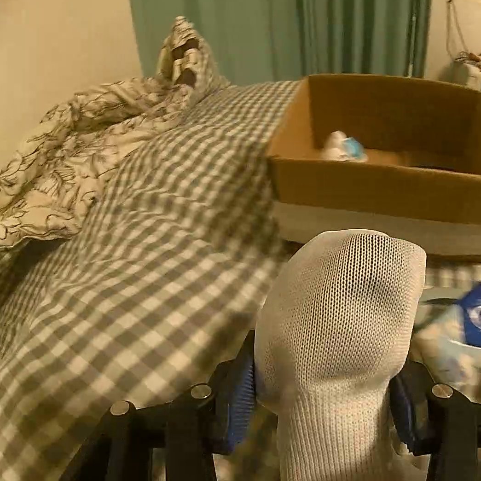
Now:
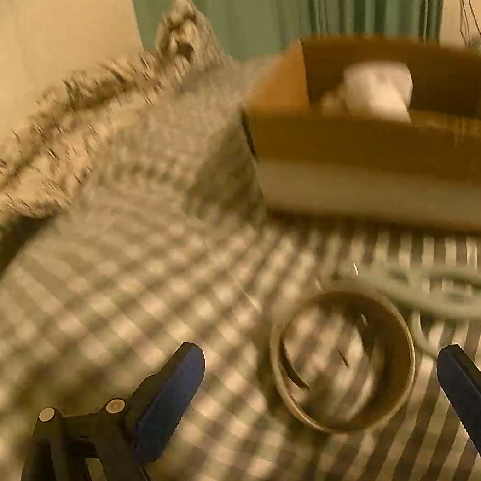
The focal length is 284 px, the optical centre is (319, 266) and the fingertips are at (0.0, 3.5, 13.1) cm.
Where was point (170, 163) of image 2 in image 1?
[186, 195]
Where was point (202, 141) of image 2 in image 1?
[214, 173]
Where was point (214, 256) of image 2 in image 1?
[239, 286]
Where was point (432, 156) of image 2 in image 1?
[429, 201]
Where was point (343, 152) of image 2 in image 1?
[353, 197]
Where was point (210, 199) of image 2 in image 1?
[228, 231]
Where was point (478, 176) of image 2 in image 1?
[470, 214]
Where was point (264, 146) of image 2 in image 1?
[284, 190]
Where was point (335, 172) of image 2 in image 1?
[346, 213]
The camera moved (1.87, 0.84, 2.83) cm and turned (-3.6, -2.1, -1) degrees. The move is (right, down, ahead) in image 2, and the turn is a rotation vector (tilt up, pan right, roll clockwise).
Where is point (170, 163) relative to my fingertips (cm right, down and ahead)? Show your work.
In image 1: (186, 195)
Lens distortion: too large to triangulate
Estimated depth ≈ 24.1 cm
Right of the camera ≈ -14.9 cm
Down from the camera ≈ -10.2 cm
Offset = (right, down, depth) - fingertips = (-14.9, -10.2, 24.1) - (0.0, 3.5, 13.1) = (-14.9, -13.7, 11.0) cm
Is that point where the fingertips would close? no
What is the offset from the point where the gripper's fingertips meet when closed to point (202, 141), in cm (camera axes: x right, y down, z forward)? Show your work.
In image 1: (214, 173)
Lens distortion: too large to triangulate
Estimated depth ≈ 27.5 cm
Right of the camera ≈ -13.0 cm
Down from the camera ≈ -13.9 cm
Offset = (right, down, depth) - fingertips = (-13.0, -13.9, 27.5) - (0.0, 3.5, 13.1) = (-13.0, -17.4, 14.4) cm
Is that point where the fingertips would close? no
